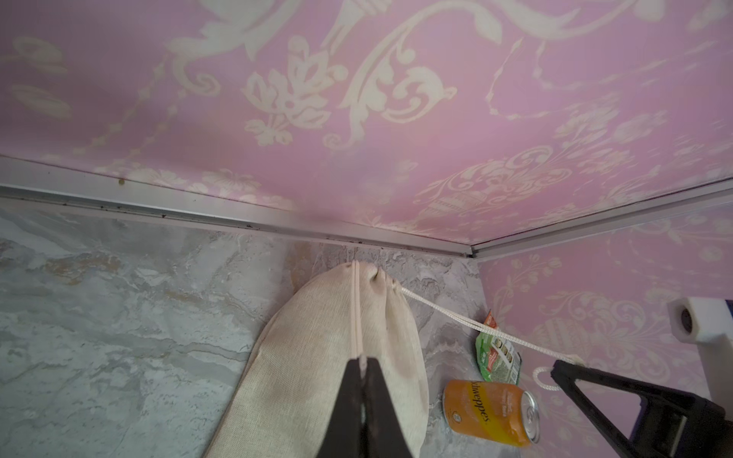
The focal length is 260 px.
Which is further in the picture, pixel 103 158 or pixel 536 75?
pixel 103 158

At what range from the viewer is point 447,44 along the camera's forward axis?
0.15 m

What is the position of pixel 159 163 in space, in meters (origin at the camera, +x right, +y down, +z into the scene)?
(-0.171, -0.049, 0.216)

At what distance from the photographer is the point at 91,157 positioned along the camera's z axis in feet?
0.66

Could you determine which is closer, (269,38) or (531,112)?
(269,38)

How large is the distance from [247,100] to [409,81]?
0.10 meters

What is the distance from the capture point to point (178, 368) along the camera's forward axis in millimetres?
206

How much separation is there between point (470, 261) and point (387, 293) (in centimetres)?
39.6

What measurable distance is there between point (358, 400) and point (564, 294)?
0.64 m

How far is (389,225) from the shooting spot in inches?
16.90

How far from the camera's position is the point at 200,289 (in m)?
0.23

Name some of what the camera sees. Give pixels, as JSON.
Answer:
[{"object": "drawcord", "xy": [456, 316]}]

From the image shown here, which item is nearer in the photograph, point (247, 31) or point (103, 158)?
point (247, 31)

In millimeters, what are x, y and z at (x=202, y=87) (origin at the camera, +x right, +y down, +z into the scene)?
(-97, -77, 155)

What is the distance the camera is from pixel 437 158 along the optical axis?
0.839ft

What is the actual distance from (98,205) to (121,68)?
0.13 meters

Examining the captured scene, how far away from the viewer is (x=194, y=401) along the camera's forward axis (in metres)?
0.21

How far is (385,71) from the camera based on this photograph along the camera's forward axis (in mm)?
158
